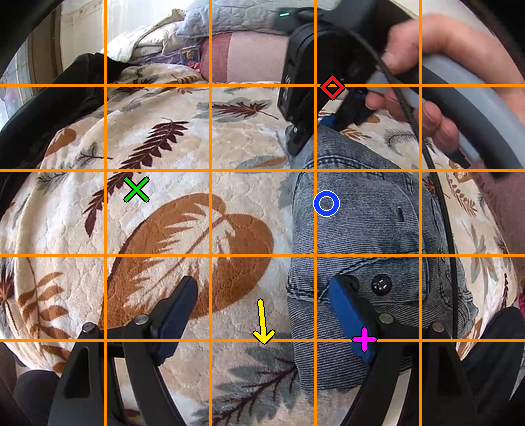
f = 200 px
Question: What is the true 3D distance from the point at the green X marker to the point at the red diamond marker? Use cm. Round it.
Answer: 21

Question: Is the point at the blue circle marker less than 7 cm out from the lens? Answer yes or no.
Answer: no

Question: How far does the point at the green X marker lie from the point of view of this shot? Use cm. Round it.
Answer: 18

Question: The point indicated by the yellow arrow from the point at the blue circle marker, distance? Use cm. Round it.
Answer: 10

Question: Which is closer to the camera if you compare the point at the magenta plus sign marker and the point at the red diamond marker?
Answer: point at the magenta plus sign marker

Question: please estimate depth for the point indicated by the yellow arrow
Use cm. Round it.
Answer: 12

